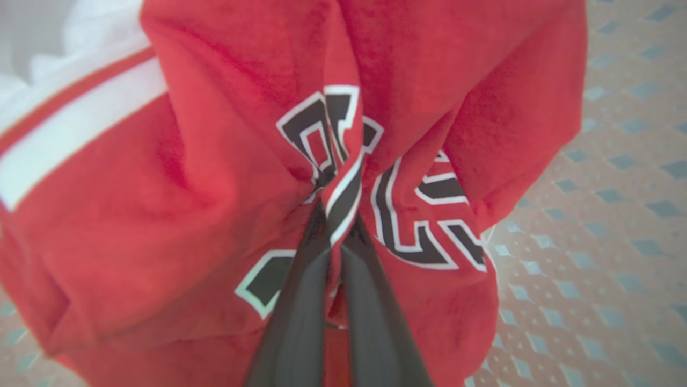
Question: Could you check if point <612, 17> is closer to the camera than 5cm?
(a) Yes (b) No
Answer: b

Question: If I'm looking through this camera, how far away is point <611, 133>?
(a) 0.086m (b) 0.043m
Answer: a

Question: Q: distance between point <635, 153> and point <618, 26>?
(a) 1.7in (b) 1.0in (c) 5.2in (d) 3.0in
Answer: a

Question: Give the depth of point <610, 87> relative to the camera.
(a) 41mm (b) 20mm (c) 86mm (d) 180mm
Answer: c

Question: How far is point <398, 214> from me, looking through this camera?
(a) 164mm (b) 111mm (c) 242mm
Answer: b

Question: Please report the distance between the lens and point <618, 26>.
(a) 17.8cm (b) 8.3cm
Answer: b

